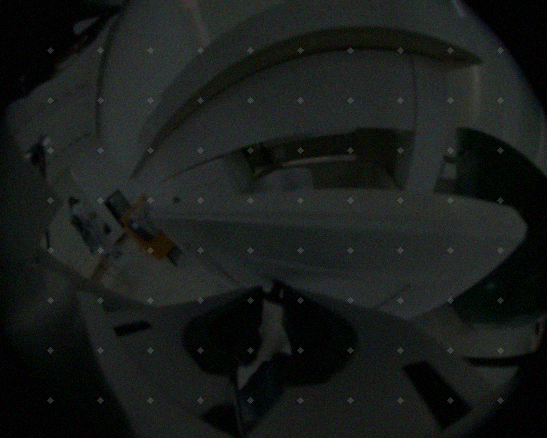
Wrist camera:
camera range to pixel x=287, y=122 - 13.9 cm
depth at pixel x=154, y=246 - 78.9 cm
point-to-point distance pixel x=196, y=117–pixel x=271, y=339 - 76.5 cm
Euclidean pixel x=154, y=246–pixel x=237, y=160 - 106.4 cm
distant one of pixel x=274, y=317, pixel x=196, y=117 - pixel x=274, y=317
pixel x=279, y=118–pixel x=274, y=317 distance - 69.6 cm
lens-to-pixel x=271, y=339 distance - 44.7 cm
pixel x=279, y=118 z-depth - 13.8 cm
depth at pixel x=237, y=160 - 24.1 cm
